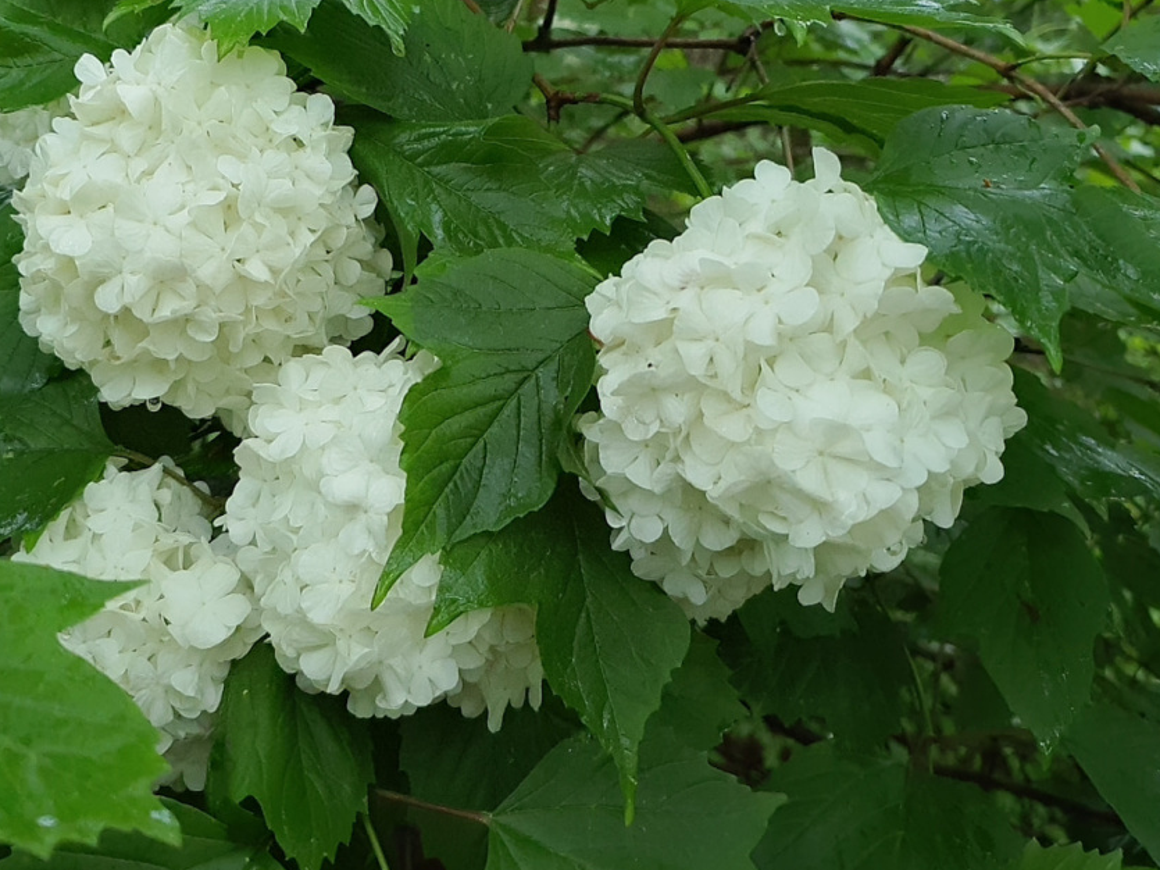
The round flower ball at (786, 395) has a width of seven centimetres.
